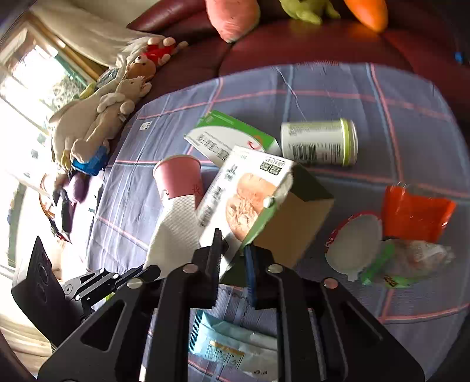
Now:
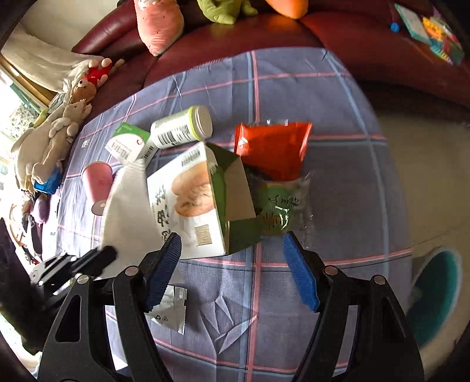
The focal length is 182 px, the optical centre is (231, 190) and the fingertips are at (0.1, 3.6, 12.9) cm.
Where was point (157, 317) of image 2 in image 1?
[256, 372]
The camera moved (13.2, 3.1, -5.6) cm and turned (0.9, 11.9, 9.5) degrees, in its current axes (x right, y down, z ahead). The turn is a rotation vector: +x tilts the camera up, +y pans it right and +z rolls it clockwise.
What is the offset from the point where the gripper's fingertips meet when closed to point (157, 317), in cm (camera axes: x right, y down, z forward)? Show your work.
In image 1: (256, 372)
Lens distortion: too large to triangulate
Depth ≈ 17.9 cm
Right of the camera ≈ -9.7 cm
Down from the camera ≈ 16.5 cm
From the fingertips = (right, down, depth) - fingertips = (-9.7, 16.5, 17.9) - (0.1, 3.6, 12.9) = (-9.8, 12.9, 5.0) cm
Is that point where the fingertips would close? no
